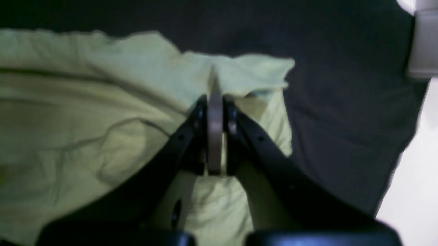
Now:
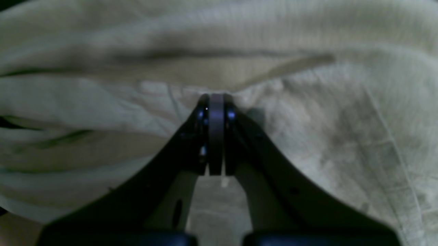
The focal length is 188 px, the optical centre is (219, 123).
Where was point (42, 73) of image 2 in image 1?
out of view
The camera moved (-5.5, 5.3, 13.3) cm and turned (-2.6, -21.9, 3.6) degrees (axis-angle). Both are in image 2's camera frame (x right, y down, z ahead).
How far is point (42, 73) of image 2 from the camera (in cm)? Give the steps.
Match in image 1: out of view, so can't triangulate
Depth ≈ 14.5 cm
